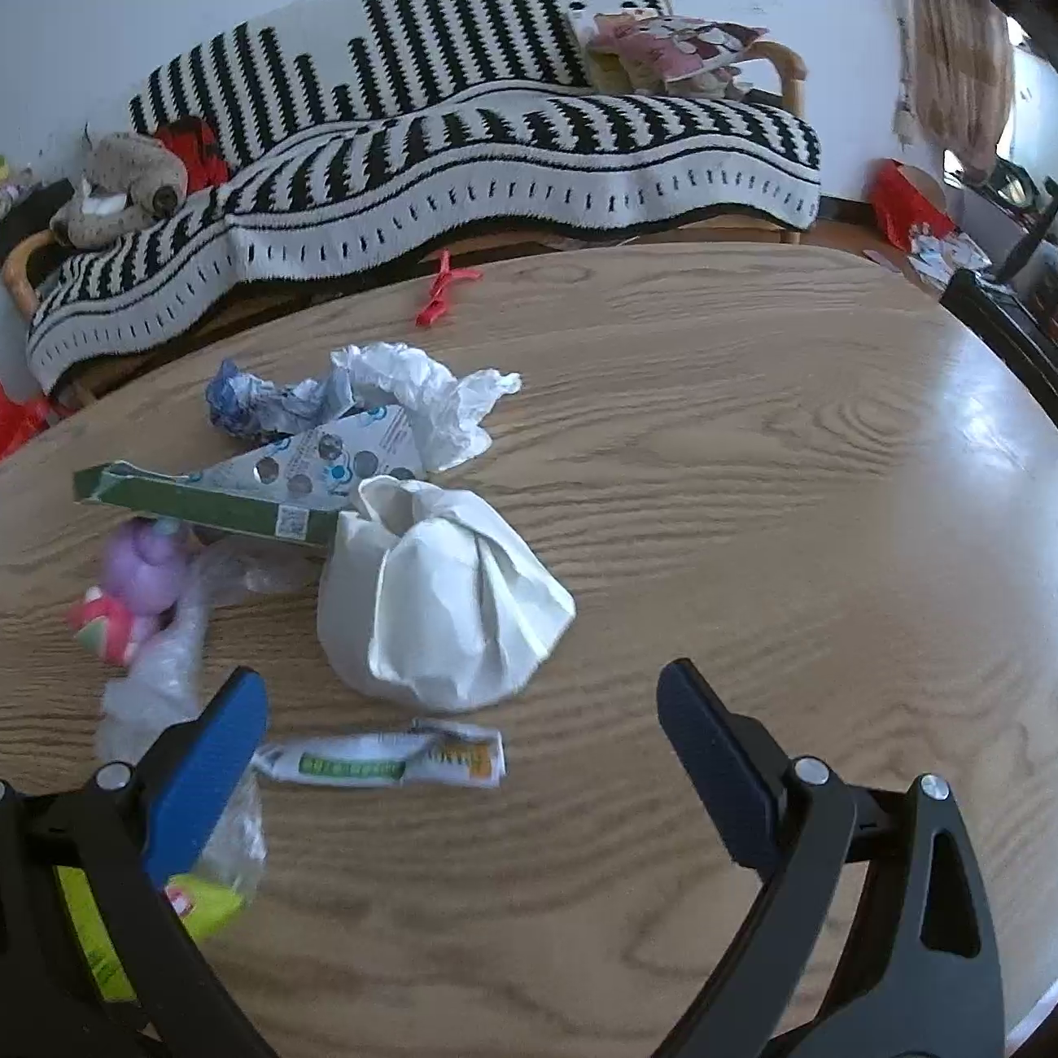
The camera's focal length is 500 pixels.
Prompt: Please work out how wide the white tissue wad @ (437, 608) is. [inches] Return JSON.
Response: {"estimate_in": 2.8}

